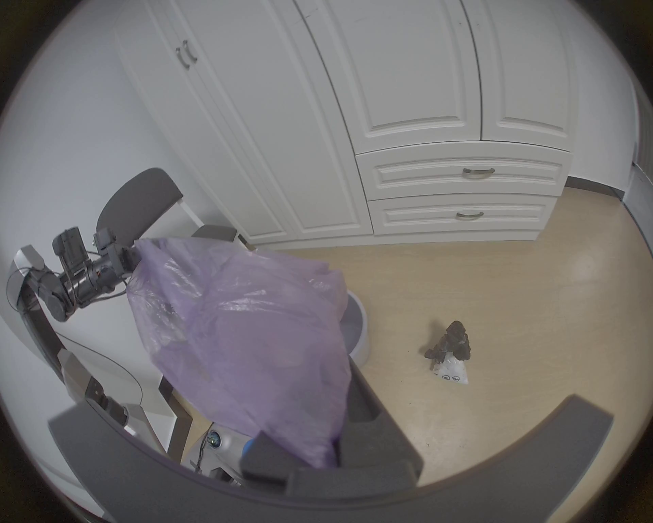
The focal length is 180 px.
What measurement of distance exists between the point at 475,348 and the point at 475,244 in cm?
45.2

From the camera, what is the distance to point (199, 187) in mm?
789

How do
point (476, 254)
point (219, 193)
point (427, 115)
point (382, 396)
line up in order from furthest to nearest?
point (219, 193), point (476, 254), point (382, 396), point (427, 115)

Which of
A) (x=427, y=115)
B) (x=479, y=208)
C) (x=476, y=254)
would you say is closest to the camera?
(x=427, y=115)

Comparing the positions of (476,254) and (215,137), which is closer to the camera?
(215,137)

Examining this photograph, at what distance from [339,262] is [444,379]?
0.645 m

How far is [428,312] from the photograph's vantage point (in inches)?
22.04

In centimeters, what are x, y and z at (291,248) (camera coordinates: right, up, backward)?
(-20.8, 8.7, -104.3)

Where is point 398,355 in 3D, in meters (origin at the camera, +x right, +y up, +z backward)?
(0.235, -0.305, -0.513)

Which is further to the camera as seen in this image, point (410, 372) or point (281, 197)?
point (281, 197)

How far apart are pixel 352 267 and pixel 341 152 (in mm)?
487

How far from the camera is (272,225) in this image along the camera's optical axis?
0.900 meters

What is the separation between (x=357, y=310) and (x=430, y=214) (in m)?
0.485

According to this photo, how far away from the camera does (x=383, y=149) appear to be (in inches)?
18.68

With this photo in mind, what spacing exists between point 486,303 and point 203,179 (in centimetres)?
134.5

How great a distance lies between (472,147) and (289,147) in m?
0.591

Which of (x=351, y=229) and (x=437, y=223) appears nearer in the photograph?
(x=437, y=223)

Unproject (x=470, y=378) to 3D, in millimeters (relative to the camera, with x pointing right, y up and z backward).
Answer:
(433, -349, -375)

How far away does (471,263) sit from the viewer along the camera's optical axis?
597 mm

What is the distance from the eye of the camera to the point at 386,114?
15.38 inches

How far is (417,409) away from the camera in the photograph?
387 millimetres

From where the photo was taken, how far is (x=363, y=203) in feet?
2.171

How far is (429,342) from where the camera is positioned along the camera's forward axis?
0.500 metres
